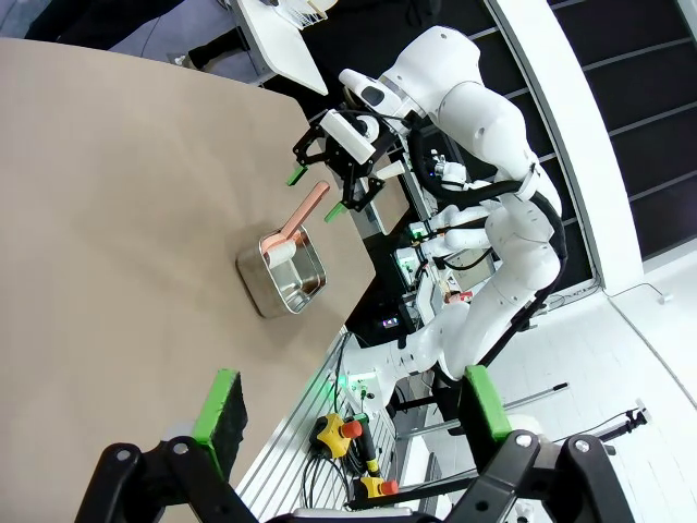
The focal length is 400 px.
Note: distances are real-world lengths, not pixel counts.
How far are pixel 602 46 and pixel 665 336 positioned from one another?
326.7 centimetres

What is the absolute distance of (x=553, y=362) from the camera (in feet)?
11.899

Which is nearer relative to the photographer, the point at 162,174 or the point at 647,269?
the point at 162,174

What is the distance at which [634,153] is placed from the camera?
371.7 centimetres

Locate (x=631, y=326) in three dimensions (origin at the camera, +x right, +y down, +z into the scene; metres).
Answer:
(2.977, 0.616, 3.382)

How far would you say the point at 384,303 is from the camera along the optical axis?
2.254 m

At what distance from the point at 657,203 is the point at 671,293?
1.222 meters

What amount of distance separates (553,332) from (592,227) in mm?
1343

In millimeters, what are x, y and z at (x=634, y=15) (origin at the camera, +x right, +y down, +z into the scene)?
(3442, -3023, 3113)

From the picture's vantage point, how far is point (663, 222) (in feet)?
12.686

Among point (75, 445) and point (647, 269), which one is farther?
point (647, 269)

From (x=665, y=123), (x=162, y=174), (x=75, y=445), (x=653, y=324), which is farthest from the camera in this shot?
(x=665, y=123)

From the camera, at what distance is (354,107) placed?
20.22 inches

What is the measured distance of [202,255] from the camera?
1.682ft

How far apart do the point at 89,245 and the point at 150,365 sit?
14.0cm

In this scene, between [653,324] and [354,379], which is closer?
[354,379]

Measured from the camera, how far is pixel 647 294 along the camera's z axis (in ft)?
11.924

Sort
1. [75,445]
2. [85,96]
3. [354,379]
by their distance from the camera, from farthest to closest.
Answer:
[354,379] > [85,96] > [75,445]

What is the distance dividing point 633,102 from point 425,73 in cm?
475.2

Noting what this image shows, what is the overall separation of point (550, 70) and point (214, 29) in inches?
137.28

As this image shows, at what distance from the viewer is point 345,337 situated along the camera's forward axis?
3.857 ft

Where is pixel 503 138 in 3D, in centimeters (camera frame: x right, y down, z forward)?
(22.2, -18.3, 51.4)

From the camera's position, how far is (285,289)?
0.685 m
